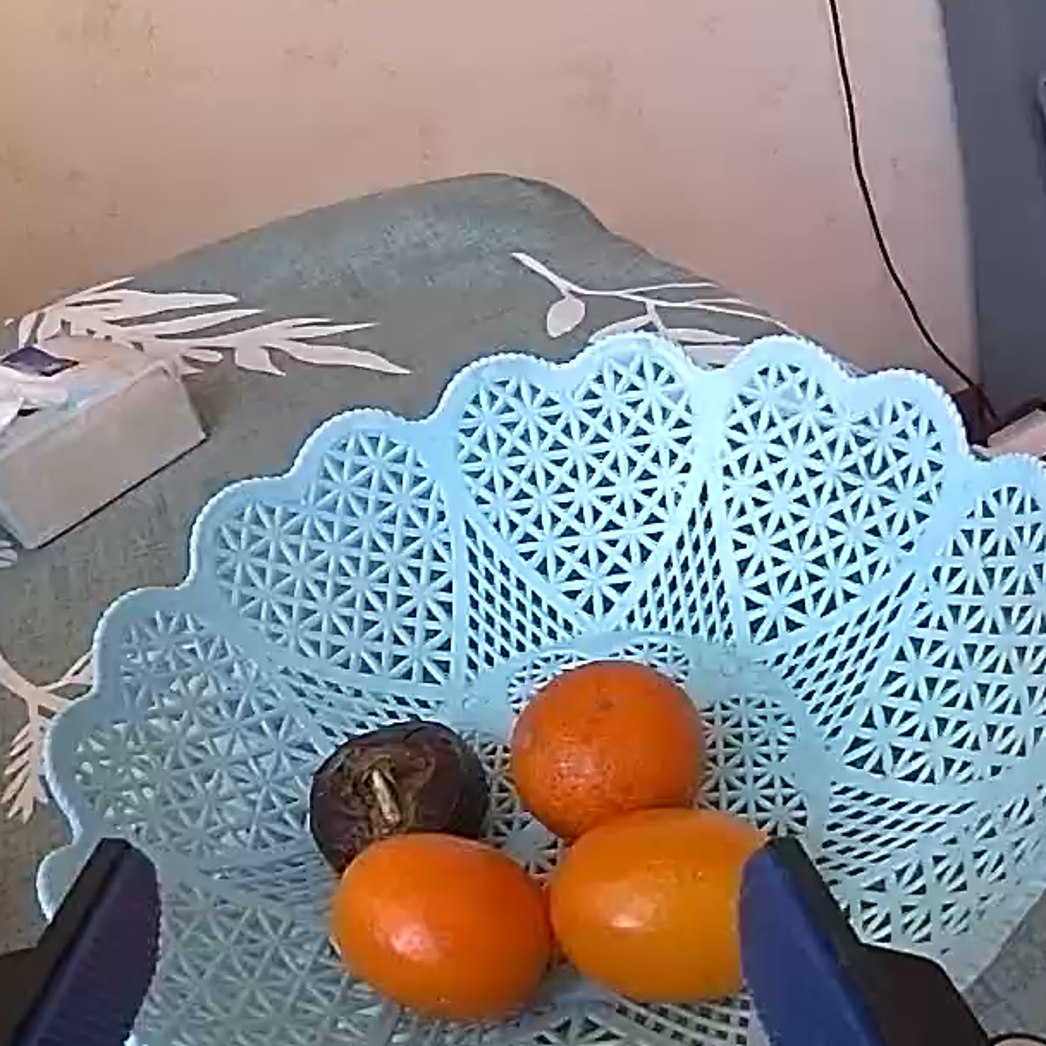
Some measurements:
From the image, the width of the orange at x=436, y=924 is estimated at 4.1 cm.
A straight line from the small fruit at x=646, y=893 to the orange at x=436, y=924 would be 3.7 cm long.
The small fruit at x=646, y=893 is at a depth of 17.5 cm.
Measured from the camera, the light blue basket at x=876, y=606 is 23.0 cm away.
